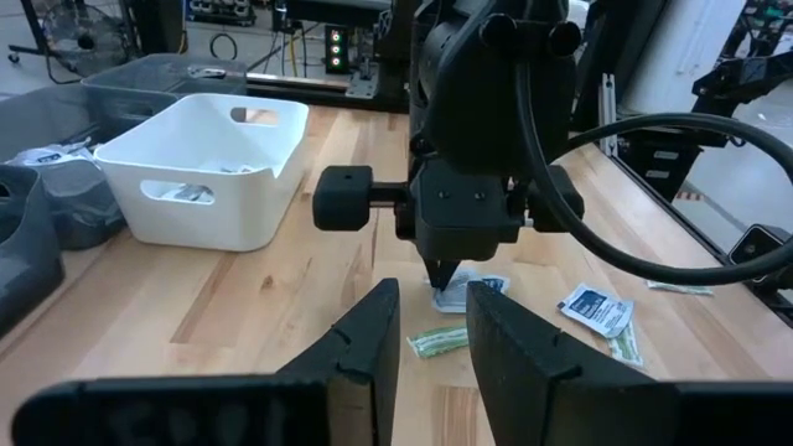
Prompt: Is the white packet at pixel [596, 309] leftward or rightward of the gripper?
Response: right

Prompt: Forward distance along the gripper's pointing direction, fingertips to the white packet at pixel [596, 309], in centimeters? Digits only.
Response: 19.5

